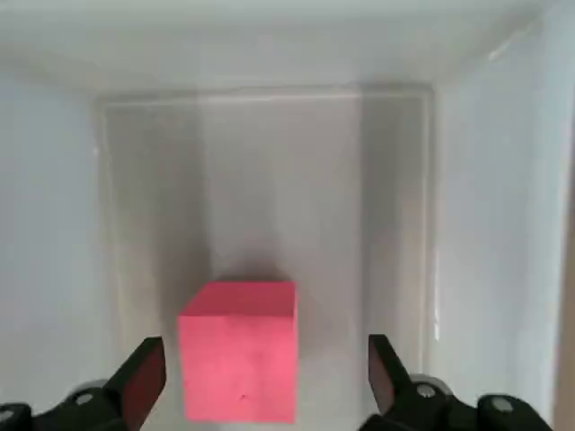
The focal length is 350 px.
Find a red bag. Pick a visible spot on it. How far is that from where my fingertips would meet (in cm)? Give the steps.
Where the fingertips would meet: at (269, 338), depth ~ 15.6 cm
Red bag: at (240, 348), depth ~ 17.2 cm
Forward = object depth - fingertip depth = 17.2 - 15.6 = 1.6 cm
Right of the fingertips ~ -1.5 cm
Down from the fingertips ~ 1.1 cm
Distance = sqrt(forward**2 + right**2 + down**2) = sqrt(1.6**2 + (-1.5)**2 + 1.1**2) = 2.5 cm
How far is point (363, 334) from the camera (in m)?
0.236
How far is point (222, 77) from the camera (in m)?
0.199
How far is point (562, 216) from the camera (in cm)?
12.5
